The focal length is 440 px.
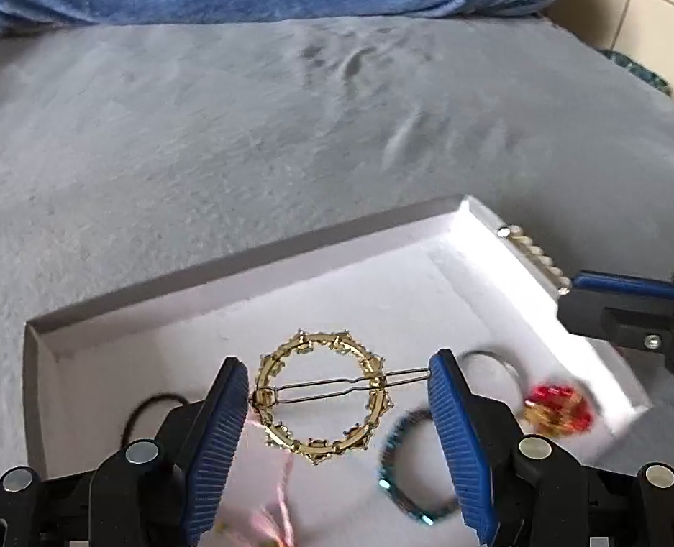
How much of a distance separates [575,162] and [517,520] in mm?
462

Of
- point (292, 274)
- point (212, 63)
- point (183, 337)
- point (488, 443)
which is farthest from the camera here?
point (212, 63)

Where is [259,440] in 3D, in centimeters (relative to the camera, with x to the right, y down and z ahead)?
(-3.9, 8.3, 20.7)

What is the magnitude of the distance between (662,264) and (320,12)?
2.294 ft

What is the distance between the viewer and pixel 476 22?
778mm

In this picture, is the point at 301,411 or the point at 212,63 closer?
the point at 301,411

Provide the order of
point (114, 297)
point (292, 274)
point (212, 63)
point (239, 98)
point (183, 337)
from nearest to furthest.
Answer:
point (114, 297) → point (183, 337) → point (292, 274) → point (239, 98) → point (212, 63)

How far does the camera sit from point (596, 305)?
0.463ft

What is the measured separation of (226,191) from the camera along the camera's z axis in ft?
1.10

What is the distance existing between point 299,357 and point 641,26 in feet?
5.09

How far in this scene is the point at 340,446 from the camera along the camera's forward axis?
0.432 ft

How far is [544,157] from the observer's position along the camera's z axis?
425 millimetres

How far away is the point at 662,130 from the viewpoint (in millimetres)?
537

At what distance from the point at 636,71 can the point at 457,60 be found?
0.85m

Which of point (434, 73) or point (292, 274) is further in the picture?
point (434, 73)

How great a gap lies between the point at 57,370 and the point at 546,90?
2.208ft

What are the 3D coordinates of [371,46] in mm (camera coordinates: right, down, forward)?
(51, -334, 591)

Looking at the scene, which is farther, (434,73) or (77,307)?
(434,73)

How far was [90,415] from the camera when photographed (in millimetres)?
200

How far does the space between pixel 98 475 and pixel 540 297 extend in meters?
0.26

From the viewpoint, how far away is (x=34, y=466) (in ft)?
0.48

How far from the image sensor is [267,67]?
1.627ft

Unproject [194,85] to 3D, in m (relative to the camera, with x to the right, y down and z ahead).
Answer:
(-0.162, -0.212, 0.451)
